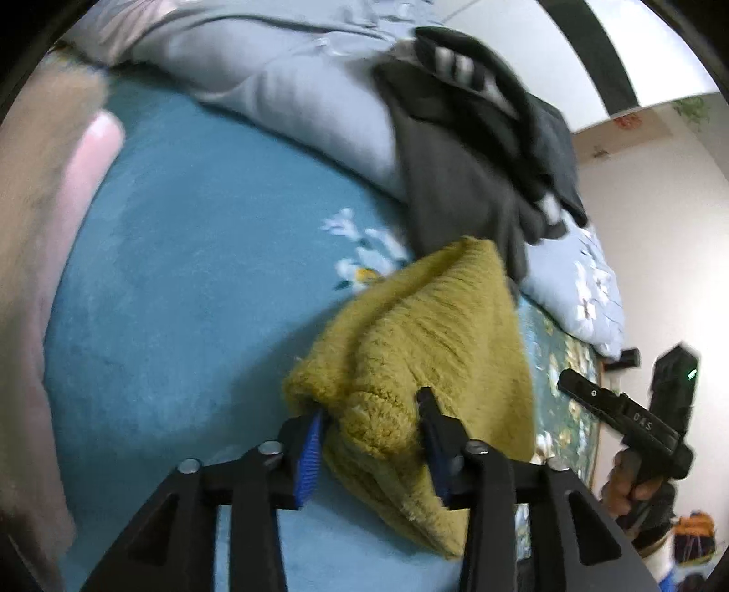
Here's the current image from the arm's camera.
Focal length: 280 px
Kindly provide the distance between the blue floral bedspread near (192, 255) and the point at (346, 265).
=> I get 11.8 centimetres.
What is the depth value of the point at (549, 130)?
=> The depth is 25.7 centimetres.
